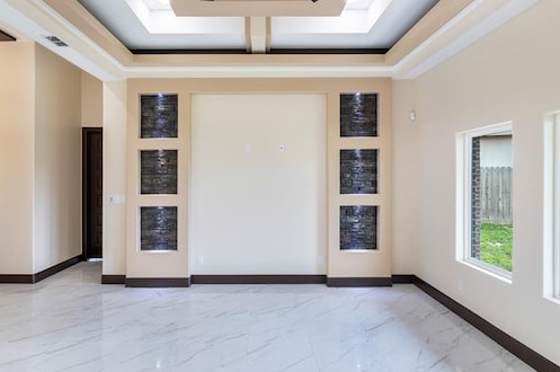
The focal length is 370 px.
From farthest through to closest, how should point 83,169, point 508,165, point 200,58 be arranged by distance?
point 83,169
point 200,58
point 508,165

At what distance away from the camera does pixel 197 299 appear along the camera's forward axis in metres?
4.53

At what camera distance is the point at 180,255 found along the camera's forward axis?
499 centimetres

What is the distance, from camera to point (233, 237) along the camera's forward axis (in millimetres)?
5156

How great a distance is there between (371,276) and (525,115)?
2860 mm

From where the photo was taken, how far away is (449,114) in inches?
168

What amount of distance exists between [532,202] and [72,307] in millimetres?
4704

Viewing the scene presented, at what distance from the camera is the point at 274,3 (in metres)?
3.25

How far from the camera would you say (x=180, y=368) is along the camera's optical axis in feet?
9.66

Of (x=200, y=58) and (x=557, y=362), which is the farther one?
(x=200, y=58)

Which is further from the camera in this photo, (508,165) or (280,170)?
(280,170)

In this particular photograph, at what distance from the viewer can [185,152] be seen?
4943 mm

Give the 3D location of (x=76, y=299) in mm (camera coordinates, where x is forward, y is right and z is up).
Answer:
(4437, -2514, -1389)

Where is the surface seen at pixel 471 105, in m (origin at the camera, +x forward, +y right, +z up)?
(3.80, 1.93, 0.82)

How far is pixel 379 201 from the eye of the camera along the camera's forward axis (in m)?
5.14

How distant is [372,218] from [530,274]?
229cm

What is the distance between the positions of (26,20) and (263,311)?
12.0 ft

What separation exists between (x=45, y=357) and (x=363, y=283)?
12.3 feet

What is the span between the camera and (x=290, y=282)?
5.17m

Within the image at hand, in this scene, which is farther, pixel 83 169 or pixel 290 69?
pixel 83 169

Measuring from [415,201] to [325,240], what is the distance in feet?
4.42

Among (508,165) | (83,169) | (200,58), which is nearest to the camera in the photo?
(508,165)

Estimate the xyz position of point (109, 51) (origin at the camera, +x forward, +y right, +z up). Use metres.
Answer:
(3.93, -1.91, 1.51)
